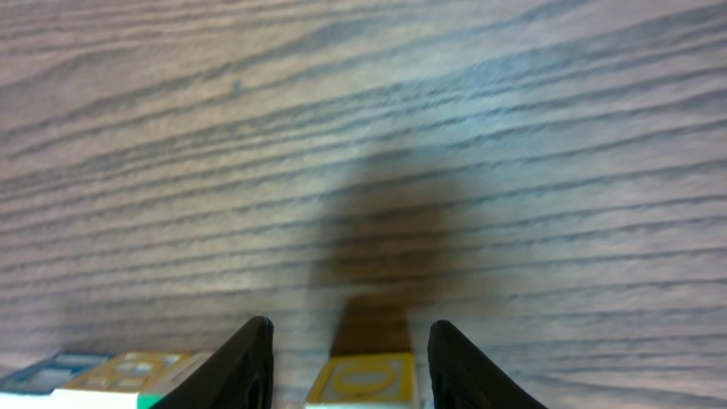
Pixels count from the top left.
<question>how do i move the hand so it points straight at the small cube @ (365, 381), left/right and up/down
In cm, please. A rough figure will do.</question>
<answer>0 centimeters right and 2 centimeters down.</answer>
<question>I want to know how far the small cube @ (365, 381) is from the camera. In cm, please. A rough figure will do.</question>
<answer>11 centimeters.</answer>
